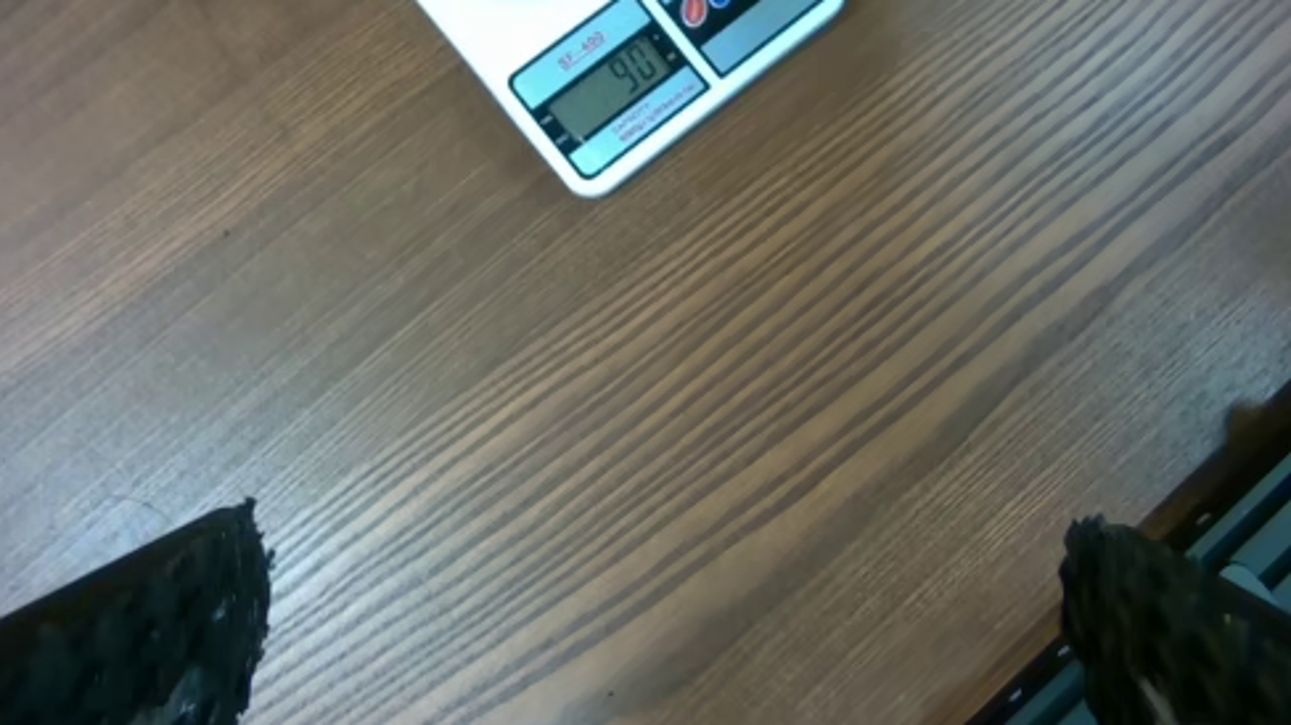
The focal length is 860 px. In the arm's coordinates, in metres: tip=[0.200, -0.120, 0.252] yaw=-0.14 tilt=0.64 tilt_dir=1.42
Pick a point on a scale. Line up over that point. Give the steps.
Scale: pixel (633, 64)
Spot straight below the gripper: (678, 453)
Gap right in the image ≈ -0.021 m
Gap up in the image ≈ 0.162 m
Image right, in the arm's axes = (cos(yaw), sin(yaw)) = (cos(-0.14), sin(-0.14)) = (0.990, -0.140)
Image up, in the arm's axes = (-sin(yaw), cos(yaw)) = (0.140, 0.990)
Move = gap right · image right + gap up · image up = -0.021 · (0.990, -0.140) + 0.162 · (0.140, 0.990) = (0.002, 0.163) m
Target = tip + move = (0.200, -0.120) + (0.002, 0.163) = (0.202, 0.043) m
Length of the move = √(0.002² + 0.163²) = 0.163 m
Lined up before moving (within 0.02 m)? 0.163 ≥ 0.02, so no
